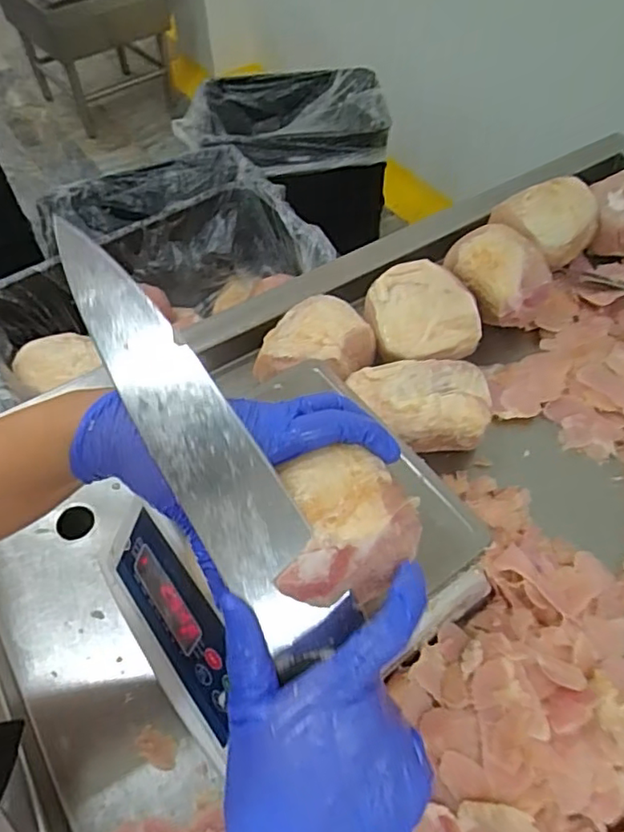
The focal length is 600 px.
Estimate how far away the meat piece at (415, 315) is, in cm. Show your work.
Edge pixels: (363, 313), (479, 312)
Physical size ≈ 12.9 cm
Apparent size = sqrt((479 - 363)^2 + (313 - 312)^2) = 116 px
Distance = focal length * physical size / apparent size = 600 * 12.9 / 116 = 66.7 cm
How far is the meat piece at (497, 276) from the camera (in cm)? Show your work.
Edge pixels: (466, 234), (530, 326)
Physical size ≈ 12.9 cm
Apparent size = sqrt((530 - 466)^2 + (326 - 234)^2) = 112 px
Distance = focal length * physical size / apparent size = 600 * 12.9 / 112 = 69.1 cm
